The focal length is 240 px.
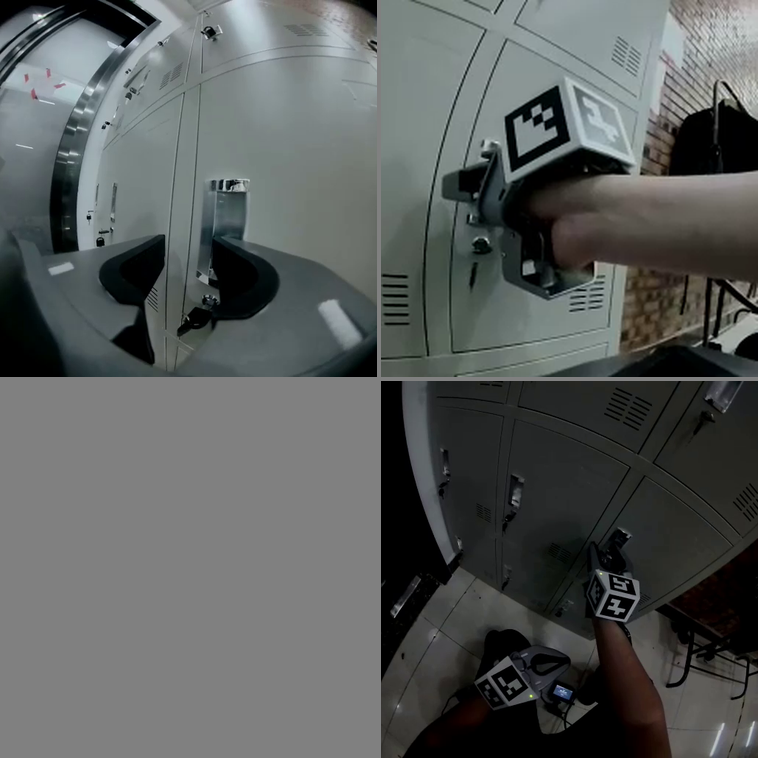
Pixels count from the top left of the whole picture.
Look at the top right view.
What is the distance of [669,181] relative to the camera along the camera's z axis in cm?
14.1

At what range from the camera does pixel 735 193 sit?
115mm

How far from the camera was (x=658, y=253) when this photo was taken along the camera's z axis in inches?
5.25

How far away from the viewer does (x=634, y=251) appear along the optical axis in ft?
0.462

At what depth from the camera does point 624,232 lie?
14.2cm

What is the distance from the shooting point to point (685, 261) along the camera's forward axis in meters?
0.126

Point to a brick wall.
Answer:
(690, 68)

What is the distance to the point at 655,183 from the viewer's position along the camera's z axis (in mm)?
144

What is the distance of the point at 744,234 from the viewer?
0.342 feet
